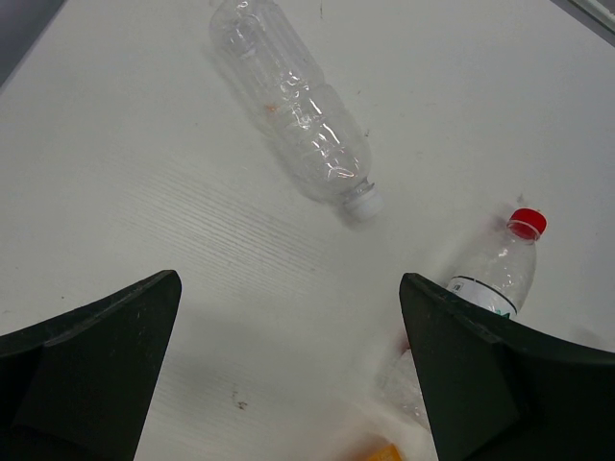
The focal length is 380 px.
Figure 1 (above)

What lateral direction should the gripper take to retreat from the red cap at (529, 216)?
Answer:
Left.
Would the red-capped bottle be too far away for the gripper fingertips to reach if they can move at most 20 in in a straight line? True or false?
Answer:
False.
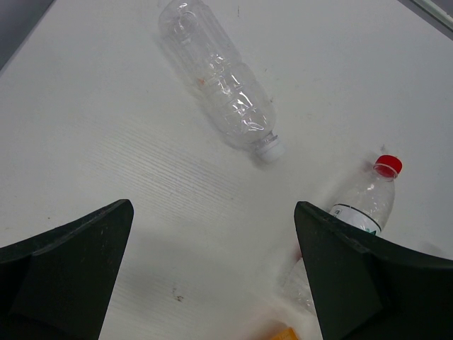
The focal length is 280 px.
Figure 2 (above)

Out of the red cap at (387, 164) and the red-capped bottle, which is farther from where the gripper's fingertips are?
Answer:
The red cap.
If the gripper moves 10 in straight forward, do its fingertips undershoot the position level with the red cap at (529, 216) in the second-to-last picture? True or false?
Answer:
False.
